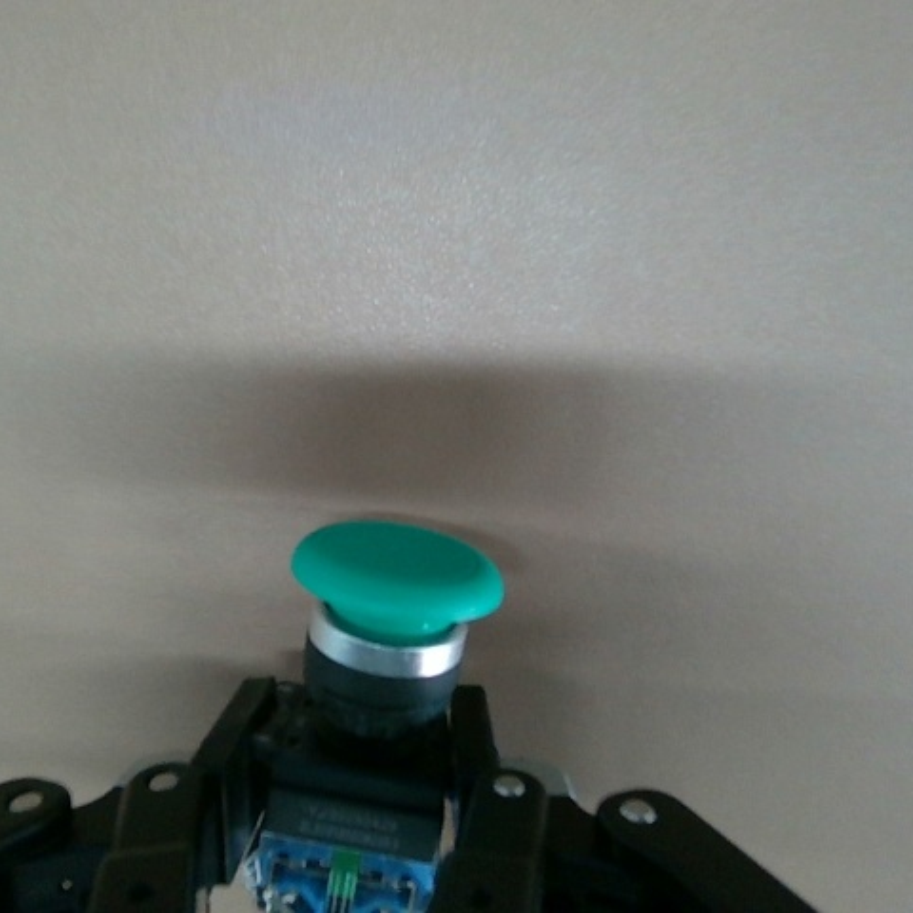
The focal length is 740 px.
[request] What's the distance to the green cap from the camera position?
[reply] 13.3 cm
[request] Determine the physical width of the green cap.
[reply] 3.7 cm
